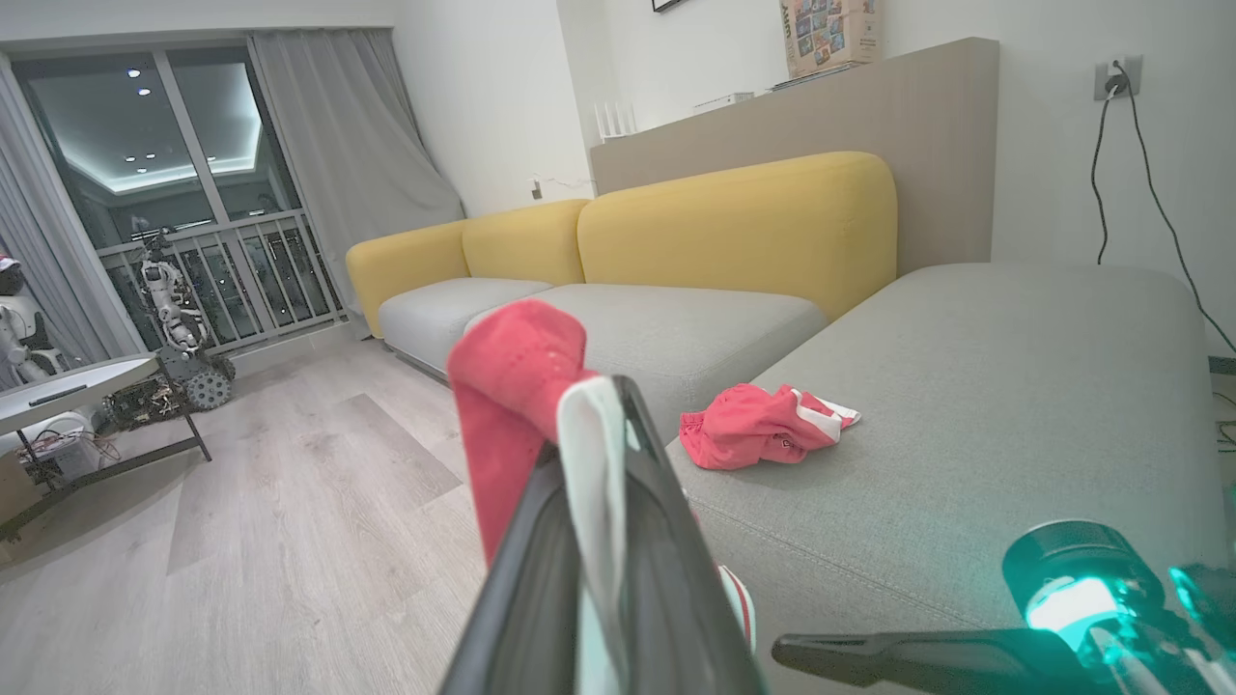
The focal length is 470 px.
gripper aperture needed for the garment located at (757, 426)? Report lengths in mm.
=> Roughly 83 millimetres.
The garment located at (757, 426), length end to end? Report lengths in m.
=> My estimate is 0.229 metres.
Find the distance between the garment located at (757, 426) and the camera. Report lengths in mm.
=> Its depth is about 540 millimetres.
